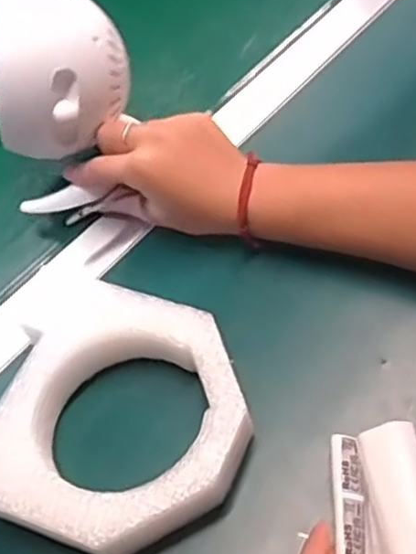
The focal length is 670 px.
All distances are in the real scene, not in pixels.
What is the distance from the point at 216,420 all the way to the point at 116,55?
0.261m

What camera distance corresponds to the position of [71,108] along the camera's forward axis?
458 millimetres

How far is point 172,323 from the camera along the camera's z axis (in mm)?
409

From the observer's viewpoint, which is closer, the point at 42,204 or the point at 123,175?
the point at 123,175

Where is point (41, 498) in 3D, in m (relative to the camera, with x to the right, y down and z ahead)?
(-0.086, 0.117, 0.360)

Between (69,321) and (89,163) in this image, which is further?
(89,163)

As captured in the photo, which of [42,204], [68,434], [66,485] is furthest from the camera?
[42,204]

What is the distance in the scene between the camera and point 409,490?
33.6 cm

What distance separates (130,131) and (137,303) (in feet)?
0.411

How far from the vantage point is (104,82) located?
46.9 cm

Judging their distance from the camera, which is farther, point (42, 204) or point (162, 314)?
point (42, 204)

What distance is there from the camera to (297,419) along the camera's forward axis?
15.85 inches

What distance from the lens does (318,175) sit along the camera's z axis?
447 mm

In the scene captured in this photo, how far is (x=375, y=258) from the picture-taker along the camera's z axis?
1.448ft

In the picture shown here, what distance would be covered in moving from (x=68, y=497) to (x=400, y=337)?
0.216m

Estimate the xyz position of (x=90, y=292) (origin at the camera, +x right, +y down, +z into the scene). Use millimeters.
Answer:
(-72, 11, 432)

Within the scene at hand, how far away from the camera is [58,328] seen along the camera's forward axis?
42.1 centimetres

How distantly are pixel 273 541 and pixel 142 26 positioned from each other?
3.291ft

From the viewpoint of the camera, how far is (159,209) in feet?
1.566

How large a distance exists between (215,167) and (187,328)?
0.114m

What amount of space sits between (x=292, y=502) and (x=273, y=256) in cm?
17.1

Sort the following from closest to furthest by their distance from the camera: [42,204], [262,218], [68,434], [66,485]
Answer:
1. [66,485]
2. [68,434]
3. [262,218]
4. [42,204]

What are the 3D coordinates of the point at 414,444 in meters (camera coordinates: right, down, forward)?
(0.112, 0.091, 0.348)
